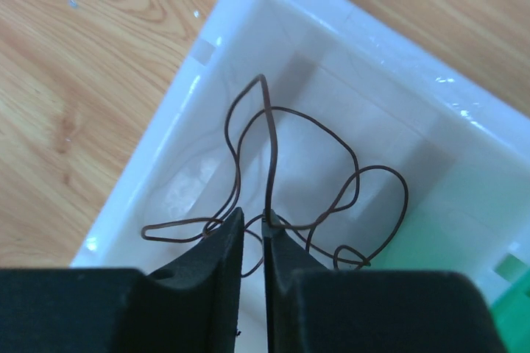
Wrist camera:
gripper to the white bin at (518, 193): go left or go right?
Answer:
The white bin at (518, 193)? right.
